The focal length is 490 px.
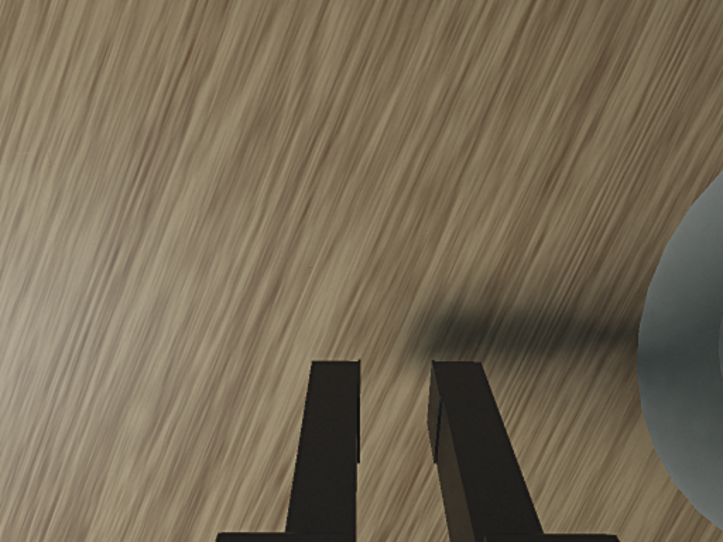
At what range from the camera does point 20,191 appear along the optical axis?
16.6 centimetres

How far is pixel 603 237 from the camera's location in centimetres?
16.9

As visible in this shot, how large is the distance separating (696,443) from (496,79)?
0.139m

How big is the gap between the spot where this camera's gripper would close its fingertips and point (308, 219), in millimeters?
64

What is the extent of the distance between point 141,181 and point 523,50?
134mm

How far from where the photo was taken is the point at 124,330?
0.172 meters

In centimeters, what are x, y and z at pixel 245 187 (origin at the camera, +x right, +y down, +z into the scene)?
(-3.9, -2.8, 16.6)

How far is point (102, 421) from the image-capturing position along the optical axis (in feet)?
0.579

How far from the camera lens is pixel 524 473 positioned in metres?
0.180

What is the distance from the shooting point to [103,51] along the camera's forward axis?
0.527ft

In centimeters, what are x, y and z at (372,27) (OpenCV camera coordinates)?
(0.3, -7.9, 16.0)

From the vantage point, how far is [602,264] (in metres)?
0.170

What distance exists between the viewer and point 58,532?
182mm

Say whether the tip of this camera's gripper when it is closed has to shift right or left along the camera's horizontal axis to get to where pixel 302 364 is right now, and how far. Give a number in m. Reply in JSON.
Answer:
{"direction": "left", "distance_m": 0.030}

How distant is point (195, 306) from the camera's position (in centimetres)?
17.1

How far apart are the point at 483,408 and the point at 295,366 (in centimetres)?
7.5

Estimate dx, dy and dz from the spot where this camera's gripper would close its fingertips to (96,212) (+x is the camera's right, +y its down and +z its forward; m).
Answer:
(-0.100, -0.055, 0.023)

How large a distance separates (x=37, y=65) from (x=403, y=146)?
0.123 meters

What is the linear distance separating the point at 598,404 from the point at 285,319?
0.379 feet

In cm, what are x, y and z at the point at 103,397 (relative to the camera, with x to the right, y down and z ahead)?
(-9.2, 4.5, 17.5)

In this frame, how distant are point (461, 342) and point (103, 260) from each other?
0.127 m
